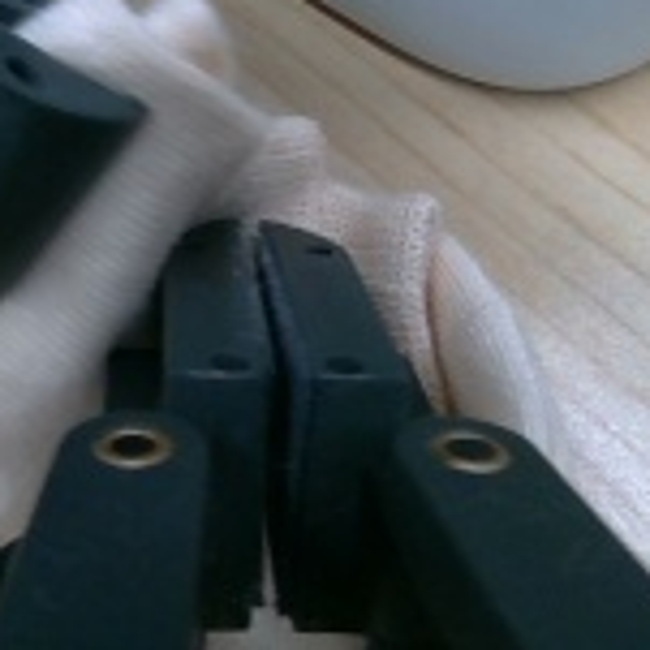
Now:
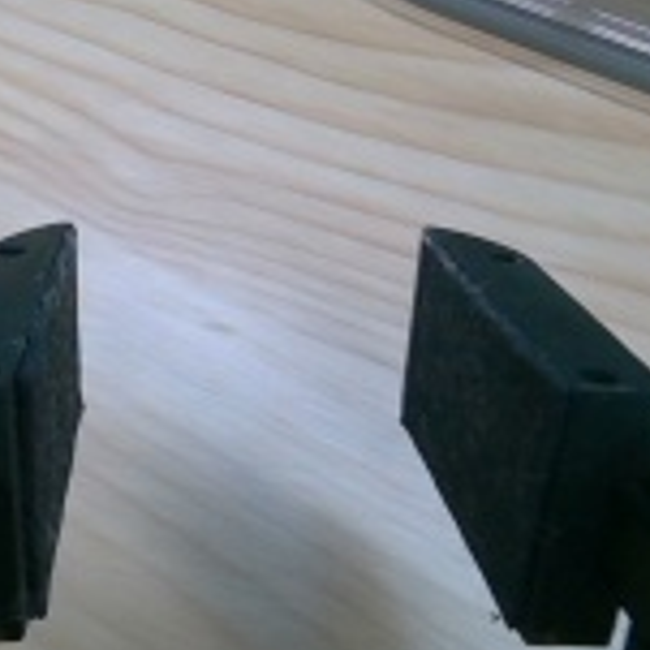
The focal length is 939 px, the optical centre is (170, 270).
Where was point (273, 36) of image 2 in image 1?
out of view
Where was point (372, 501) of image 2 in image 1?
out of view
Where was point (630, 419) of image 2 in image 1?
on the gripper
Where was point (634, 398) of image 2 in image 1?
on the gripper
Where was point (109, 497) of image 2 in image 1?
out of view
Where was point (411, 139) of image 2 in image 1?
out of view
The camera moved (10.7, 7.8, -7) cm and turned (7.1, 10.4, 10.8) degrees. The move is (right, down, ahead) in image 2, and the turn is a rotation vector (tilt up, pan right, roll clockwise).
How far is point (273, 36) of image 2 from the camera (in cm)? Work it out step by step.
Match in image 1: out of view, so can't triangulate
Depth ≈ 17.7 cm
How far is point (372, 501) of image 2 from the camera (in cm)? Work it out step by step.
Match in image 1: out of view, so can't triangulate
Depth ≈ 12.7 cm
